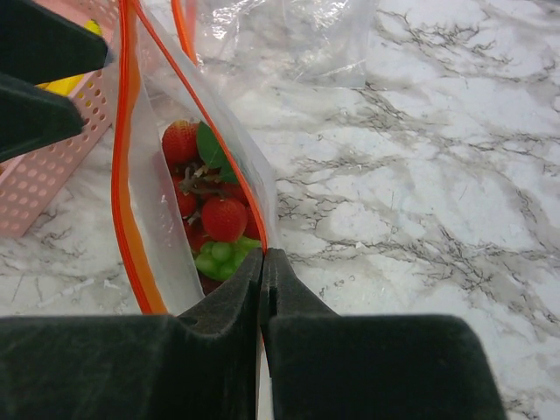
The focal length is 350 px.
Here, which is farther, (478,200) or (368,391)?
(478,200)

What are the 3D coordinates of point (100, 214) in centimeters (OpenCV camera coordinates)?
(-20.4, 0.4, 38.6)

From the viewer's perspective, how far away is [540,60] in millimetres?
430

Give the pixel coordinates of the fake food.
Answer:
(225, 220)

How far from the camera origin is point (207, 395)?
44mm

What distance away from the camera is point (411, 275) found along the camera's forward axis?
1.223 feet

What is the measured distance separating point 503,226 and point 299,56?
1.028ft

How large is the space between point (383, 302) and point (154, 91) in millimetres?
361

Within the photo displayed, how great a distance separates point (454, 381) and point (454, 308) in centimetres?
38.6

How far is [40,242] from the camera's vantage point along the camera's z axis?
0.379 metres

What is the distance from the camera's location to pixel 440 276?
37.3cm

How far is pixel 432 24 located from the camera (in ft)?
1.444

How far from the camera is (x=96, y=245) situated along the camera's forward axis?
378 millimetres

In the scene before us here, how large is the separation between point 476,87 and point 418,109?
0.081 metres

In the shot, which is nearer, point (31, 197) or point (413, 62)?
point (31, 197)

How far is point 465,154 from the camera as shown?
0.402 m

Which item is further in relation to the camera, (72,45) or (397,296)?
(397,296)

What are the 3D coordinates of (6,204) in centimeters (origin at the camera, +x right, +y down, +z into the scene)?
(-26.7, -0.7, 33.0)
